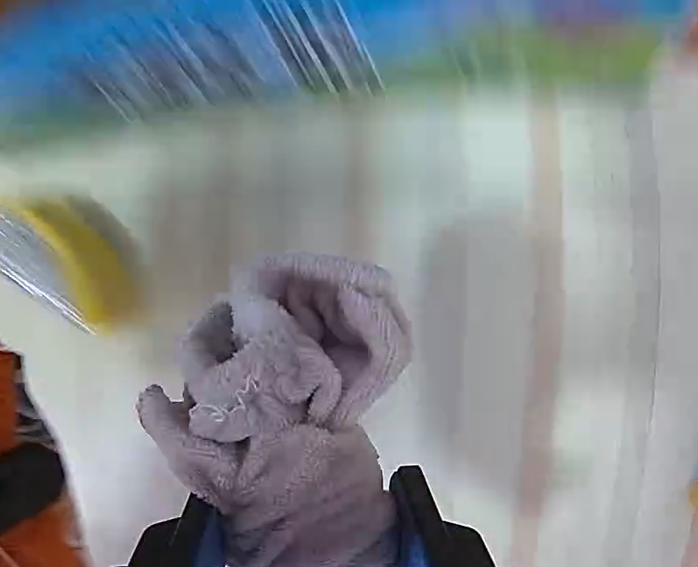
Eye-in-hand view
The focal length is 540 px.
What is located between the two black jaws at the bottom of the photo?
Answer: A crumpled lilac cloth.
camera to the lilac towel located at (288,439) distance pls
I need it in inches.
Answer: 3.9 in
Tell me the distance from the camera to the spot at (652,378). I need it in inches.
Answer: 7.6 in
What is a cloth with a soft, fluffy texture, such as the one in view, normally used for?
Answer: It is normally used for drying or wiping things.
Find which of the spot at (344,492) and the spot at (652,539) lies farther from the camera.
Answer: The spot at (652,539)
Which one is more in the foreground, the tabletop located at (533,290) or the spot at (90,428)?
Answer: The tabletop located at (533,290)
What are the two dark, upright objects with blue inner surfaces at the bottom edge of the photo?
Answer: They are the jaws of the gripper.
